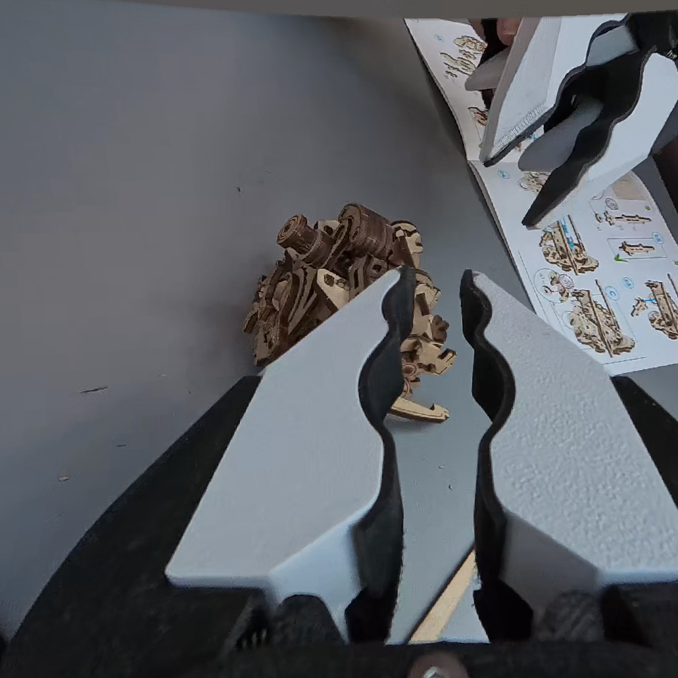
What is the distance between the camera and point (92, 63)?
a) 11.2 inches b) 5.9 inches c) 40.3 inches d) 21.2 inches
a
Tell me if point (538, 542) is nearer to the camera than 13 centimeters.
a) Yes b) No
a
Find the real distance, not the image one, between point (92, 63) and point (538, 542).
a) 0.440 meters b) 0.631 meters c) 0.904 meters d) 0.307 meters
d
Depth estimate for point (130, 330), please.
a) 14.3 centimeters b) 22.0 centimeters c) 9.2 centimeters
b
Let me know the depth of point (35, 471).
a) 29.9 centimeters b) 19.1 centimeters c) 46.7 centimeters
b
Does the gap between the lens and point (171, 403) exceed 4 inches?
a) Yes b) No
a
